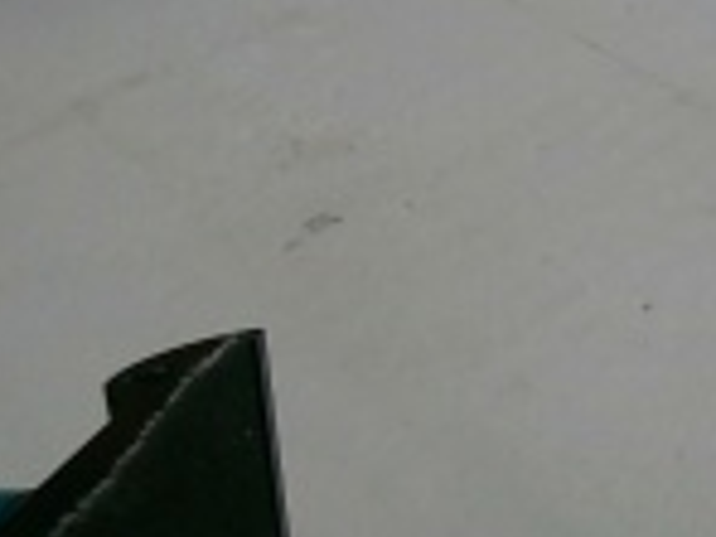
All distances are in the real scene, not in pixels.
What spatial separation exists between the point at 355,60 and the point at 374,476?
15.2cm

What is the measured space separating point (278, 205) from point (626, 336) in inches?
3.79

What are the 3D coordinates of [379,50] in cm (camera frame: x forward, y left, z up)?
(31.3, -0.8, 6.2)

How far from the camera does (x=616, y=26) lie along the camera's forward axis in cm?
29.9

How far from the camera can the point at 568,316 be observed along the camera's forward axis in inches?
8.40

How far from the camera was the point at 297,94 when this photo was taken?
302mm

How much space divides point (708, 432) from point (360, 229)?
9.9 centimetres

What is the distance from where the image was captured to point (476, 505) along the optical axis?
0.600 feet

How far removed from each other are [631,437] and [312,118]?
0.14 meters

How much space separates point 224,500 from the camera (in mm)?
92

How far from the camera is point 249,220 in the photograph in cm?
26.2

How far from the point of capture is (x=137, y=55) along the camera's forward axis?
33.5 centimetres

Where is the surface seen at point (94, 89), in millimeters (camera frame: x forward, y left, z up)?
(323, 71, 49)

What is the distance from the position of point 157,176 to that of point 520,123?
0.303 ft

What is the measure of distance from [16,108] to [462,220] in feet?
0.47

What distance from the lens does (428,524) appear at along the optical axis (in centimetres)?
18.2

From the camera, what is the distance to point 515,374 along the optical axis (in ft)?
0.67

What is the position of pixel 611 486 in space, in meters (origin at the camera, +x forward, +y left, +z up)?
(0.179, -0.045, -0.038)
